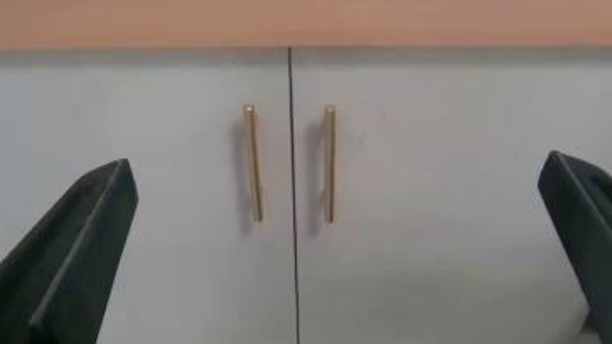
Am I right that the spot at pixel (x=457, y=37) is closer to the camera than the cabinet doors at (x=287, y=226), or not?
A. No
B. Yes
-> B
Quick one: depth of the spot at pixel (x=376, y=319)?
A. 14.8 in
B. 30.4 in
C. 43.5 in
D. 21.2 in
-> B
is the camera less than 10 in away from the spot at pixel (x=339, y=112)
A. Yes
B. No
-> B
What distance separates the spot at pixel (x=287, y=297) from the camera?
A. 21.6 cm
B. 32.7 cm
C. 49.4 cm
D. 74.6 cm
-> D
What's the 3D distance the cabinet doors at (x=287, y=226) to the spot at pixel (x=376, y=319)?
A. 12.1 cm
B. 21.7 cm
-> B
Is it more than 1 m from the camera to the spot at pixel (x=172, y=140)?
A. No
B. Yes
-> A
